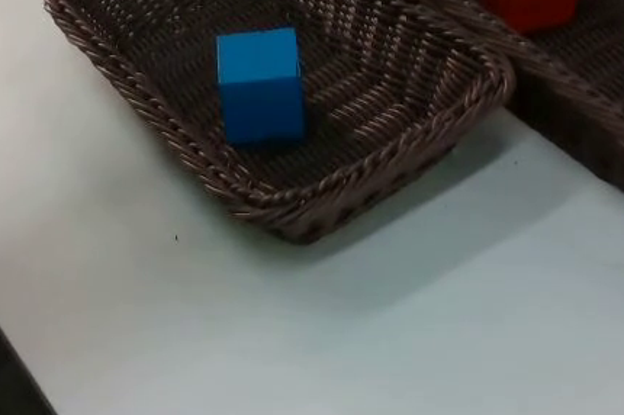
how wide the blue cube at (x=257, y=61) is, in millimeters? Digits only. 49
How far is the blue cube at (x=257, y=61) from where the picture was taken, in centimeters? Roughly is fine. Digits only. 54
